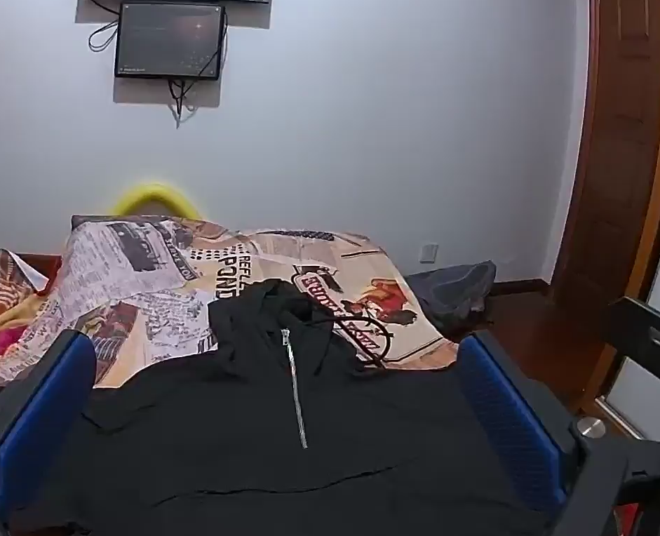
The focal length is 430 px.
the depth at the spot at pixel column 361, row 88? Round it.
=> around 166 cm
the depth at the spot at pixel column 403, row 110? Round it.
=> around 176 cm
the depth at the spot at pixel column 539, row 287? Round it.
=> around 238 cm
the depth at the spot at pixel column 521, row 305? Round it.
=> around 220 cm
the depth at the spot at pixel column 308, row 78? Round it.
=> around 158 cm
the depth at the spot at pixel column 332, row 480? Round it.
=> around 40 cm
